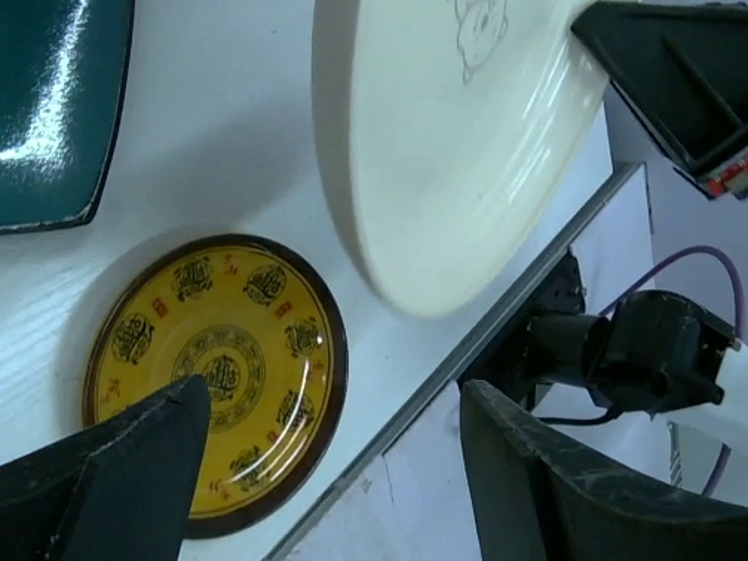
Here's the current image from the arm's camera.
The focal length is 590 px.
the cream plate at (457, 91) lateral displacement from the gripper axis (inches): right by 1.6
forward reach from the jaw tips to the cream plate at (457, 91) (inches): 4.0
